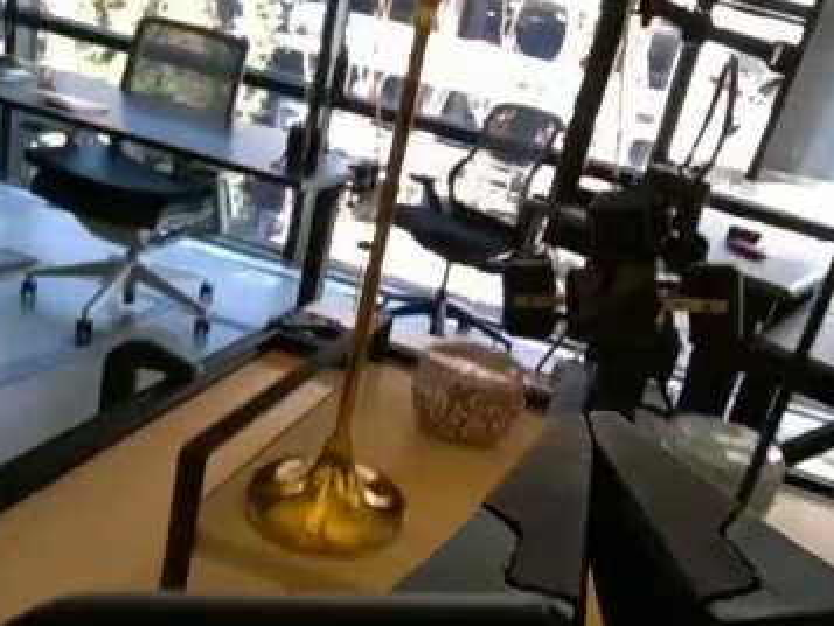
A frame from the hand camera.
[request] Measure the width of the round pink patterned holder at pixel (466, 377) from the image. Use cm. Number only.
[reply] 5.8
[request] Could you tell me how far apart the round pink patterned holder at pixel (466, 377) and the gold stem at pixel (342, 444) really are? Use cm. Number only.
[reply] 9.4
[request] Depth reading at the gold stem at pixel (342, 444)? Use cm. Number only.
[reply] 31.0
